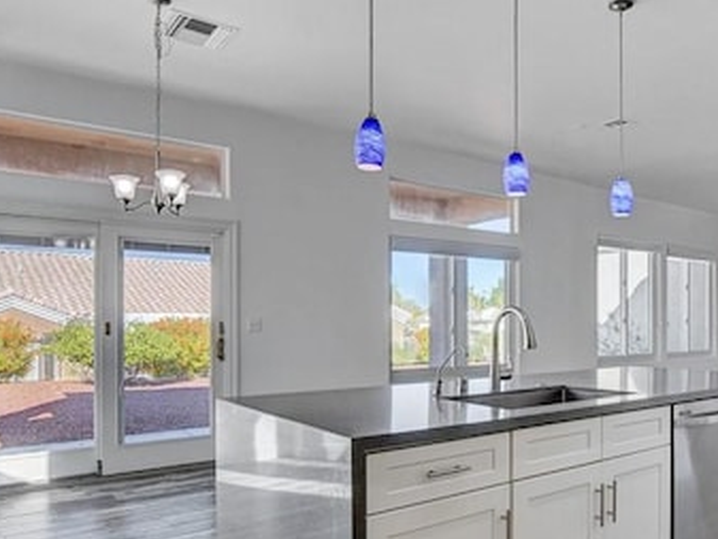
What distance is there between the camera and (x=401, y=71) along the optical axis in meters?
4.46

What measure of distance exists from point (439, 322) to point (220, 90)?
10.1 feet

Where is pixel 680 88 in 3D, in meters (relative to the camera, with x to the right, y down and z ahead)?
(2.38, -1.34, 4.43)

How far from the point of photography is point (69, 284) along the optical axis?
501cm

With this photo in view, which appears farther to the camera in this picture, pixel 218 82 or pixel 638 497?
pixel 218 82

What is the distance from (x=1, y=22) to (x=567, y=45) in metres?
3.31

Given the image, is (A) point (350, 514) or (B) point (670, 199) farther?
(B) point (670, 199)

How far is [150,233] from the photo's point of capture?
5.21 meters

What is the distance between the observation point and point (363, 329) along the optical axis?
589 cm

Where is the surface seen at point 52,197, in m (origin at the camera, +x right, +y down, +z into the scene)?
(-2.09, -0.49, 4.91)

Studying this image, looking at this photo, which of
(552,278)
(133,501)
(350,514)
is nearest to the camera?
(350,514)

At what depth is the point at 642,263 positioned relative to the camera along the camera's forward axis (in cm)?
855

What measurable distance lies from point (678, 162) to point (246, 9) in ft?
16.1

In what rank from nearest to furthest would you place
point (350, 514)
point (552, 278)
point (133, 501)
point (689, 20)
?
point (350, 514) < point (689, 20) < point (133, 501) < point (552, 278)

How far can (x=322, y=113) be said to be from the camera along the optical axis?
547 cm

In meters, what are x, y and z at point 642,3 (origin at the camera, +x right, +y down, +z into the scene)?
(1.53, -1.43, 3.28)

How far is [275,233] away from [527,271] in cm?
300

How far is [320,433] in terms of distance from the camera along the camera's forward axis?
1749 mm

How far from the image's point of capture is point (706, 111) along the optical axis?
4878mm

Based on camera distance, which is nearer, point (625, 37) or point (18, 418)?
point (625, 37)

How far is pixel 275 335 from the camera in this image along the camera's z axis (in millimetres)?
5504

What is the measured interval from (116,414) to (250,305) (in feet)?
4.16

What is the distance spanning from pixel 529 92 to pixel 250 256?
260 cm
